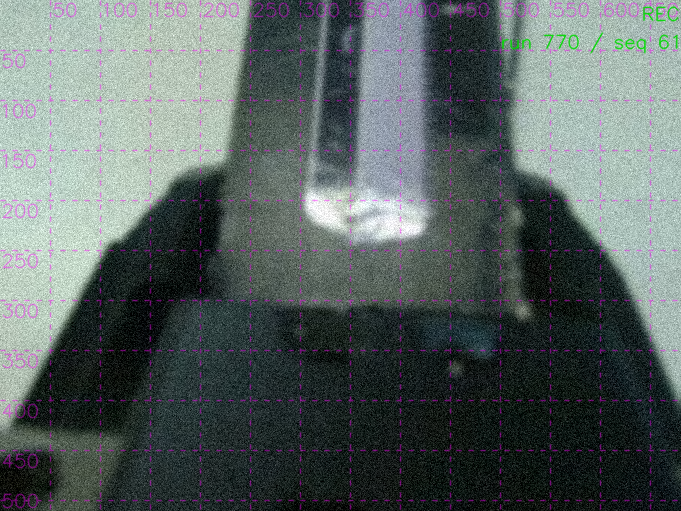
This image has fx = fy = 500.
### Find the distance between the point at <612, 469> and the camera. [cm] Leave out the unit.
4.6

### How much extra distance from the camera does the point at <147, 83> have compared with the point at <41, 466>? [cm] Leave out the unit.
9.6

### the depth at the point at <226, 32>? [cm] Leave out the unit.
16.4

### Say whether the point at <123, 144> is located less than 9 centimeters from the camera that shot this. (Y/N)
N

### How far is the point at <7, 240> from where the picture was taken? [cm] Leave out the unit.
12.5

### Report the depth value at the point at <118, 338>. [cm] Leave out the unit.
7.2

